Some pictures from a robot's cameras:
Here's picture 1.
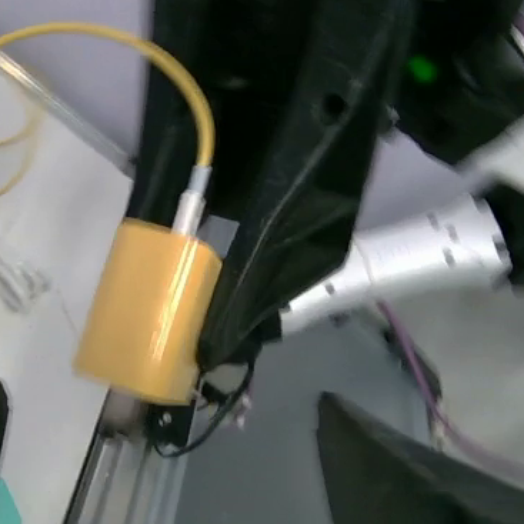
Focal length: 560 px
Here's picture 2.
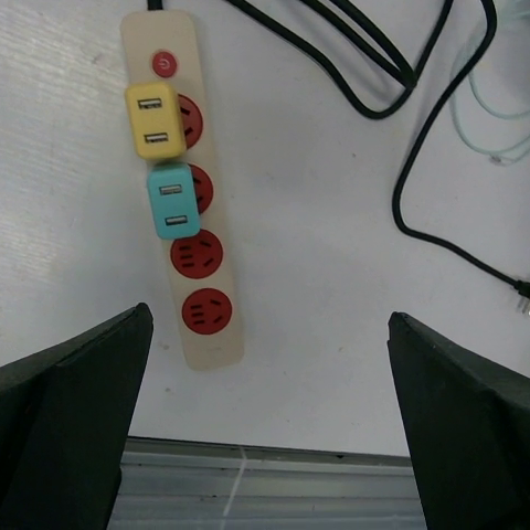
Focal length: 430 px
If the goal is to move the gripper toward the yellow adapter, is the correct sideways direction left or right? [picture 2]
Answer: left
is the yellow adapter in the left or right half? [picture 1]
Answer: left
